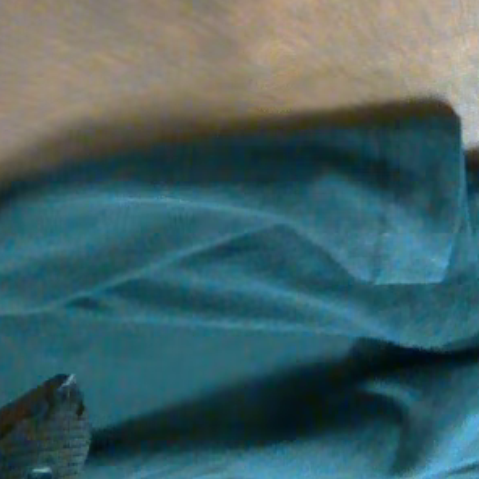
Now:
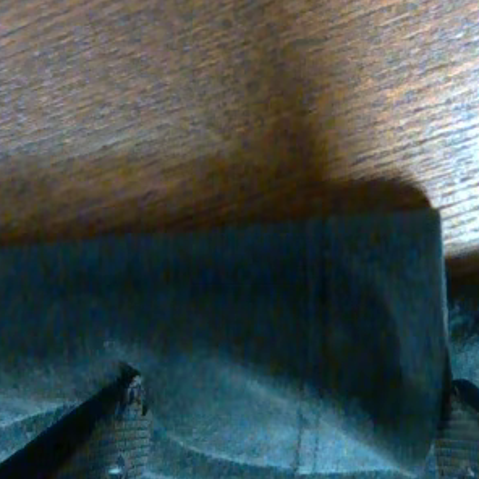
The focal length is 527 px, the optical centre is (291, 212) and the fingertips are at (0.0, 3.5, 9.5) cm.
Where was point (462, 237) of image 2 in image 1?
[475, 137]
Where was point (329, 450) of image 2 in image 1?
[398, 253]
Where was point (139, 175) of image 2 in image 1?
[292, 92]
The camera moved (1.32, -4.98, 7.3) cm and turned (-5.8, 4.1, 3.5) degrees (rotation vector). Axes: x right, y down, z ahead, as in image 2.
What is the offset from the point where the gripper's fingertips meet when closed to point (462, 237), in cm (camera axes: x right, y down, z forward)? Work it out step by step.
In image 1: (475, 137)
Lens distortion: small
Without the rotation = (475, 137) rotated by (5.8, -4.1, -3.5) degrees = (430, 74)
Shift in y = 74 - 237 = -163 px
Pixels from centre = 74 - 212 = -138 px
Depth = (focal length * move down - pixels from centre * move ahead) / shift = (527 * (-4.98) - (-138) * 7.3) / (-163) = (-2624.46 - (-1007.4)) / (-163) = -1617.06 / (-163) = 9.9 cm
Right of the camera = (x - centre x) * depth / focal length = (462 - 291) * 9.9 / 527 = 3.2 cm
Down from the camera = (y - centre y) * depth / focal length = (237 - 212) * 9.9 / 527 = 0.5 cm
From the fingertips = (right, down, depth) - fingertips = (3.2, 0.5, 9.9) - (0.0, 3.5, 9.5) = (3.2, -3.0, 0.4) cm
Would closing now pinch that exact spot? no
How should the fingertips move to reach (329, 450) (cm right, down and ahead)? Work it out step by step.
In image 1: (398, 253)
Lens distortion: small
Without the rotation = (398, 253) rotated by (5.8, -4.1, -3.5) degrees = (360, 194)
Shift in y = 194 - 450 = -256 px
Pixels from centre = 194 - 212 = -18 px
Depth = (focal length * move down - pixels from centre * move ahead) / shift = (527 * (-4.98) - (-18) * 7.3) / (-256) = (-2624.46 - (-131.4)) / (-256) = -2493.06 / (-256) = 9.7 cm
Right of the camera = (x - centre x) * depth / focal length = (329 - 291) * 9.7 / 527 = 0.7 cm
Down from the camera = (y - centre y) * depth / focal length = (450 - 212) * 9.7 / 527 = 4.4 cm
From the fingertips = (right, down, depth) - fingertips = (0.7, 4.4, 9.7) - (0.0, 3.5, 9.5) = (0.7, 0.9, 0.2) cm
Would closing now pinch that exact spot? yes
